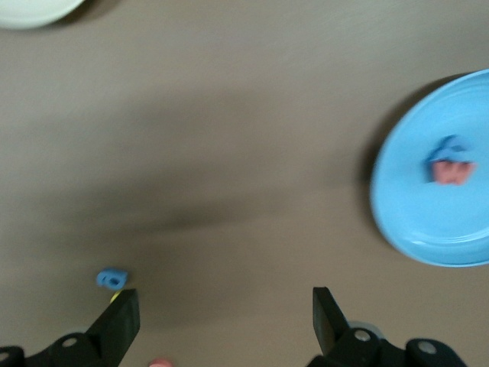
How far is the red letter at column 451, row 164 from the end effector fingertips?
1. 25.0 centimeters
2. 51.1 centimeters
1
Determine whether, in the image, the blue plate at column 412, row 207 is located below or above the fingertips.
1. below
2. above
2
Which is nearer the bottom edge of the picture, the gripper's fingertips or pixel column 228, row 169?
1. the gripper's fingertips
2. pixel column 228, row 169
1
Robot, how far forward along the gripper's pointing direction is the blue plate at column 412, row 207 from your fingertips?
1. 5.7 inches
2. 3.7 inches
1
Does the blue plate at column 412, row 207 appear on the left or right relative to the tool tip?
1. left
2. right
2
